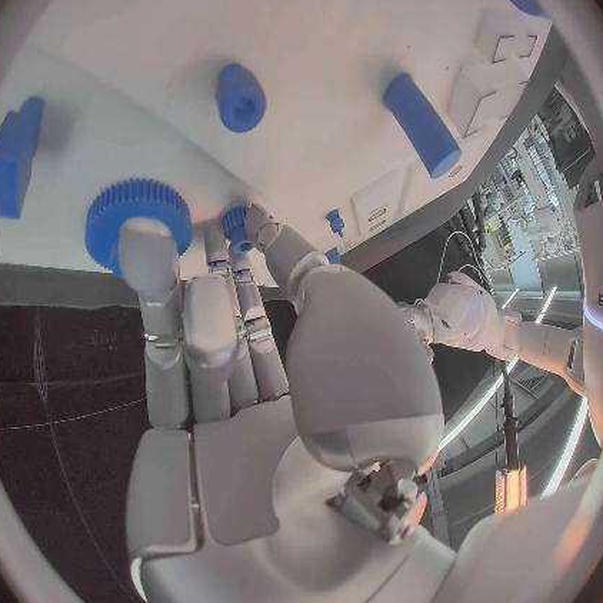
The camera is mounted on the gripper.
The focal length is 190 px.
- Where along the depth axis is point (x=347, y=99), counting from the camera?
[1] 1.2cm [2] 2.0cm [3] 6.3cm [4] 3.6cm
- [3]
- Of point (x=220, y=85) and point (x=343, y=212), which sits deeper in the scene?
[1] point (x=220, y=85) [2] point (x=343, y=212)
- [2]
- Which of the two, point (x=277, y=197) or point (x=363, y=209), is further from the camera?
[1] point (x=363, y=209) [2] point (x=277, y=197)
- [1]
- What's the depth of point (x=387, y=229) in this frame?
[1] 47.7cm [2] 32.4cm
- [2]
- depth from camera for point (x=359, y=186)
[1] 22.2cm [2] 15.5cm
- [2]
